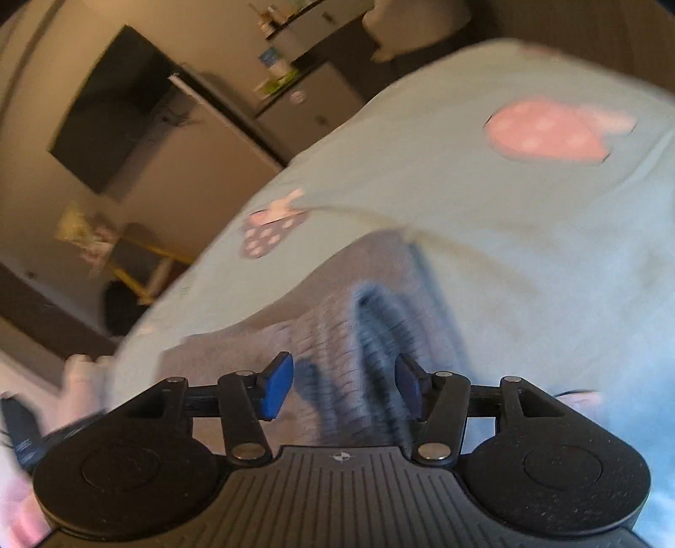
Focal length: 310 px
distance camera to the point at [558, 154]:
21 cm
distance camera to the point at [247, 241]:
49 cm
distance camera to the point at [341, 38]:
105 cm
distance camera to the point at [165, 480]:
4 cm
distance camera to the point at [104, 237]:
151 cm
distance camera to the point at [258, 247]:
45 cm
